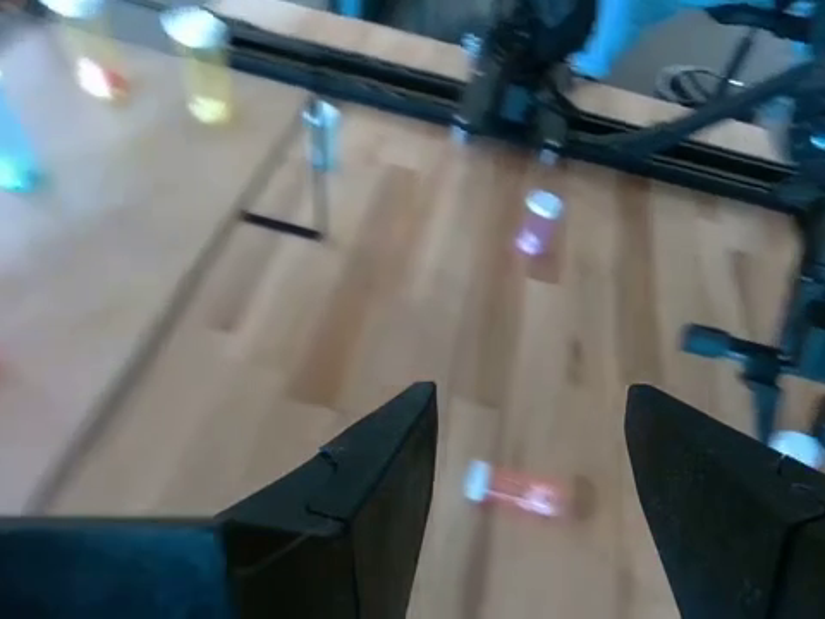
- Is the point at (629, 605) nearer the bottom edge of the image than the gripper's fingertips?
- yes
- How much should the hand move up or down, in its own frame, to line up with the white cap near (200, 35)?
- 3.8 in up
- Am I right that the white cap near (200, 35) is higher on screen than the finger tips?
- yes
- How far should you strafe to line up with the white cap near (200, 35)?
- 6.9 in to the left
